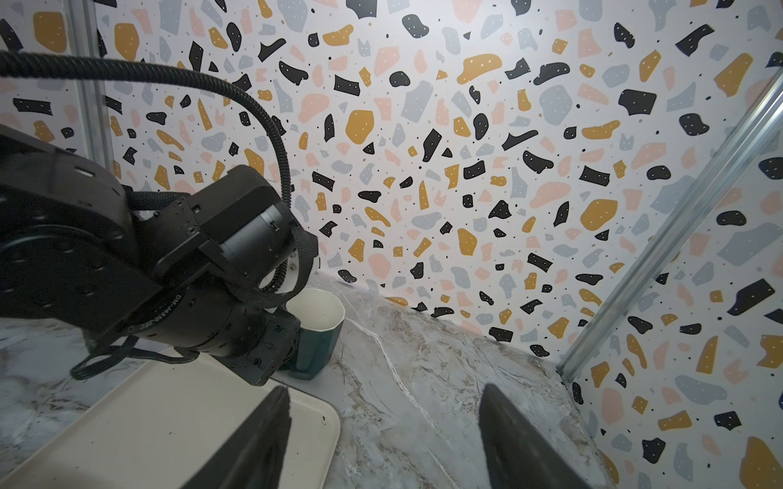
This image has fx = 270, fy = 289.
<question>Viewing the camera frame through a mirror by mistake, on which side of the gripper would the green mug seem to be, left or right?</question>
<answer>right</answer>
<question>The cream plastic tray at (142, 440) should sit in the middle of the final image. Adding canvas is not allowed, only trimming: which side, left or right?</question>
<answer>right</answer>
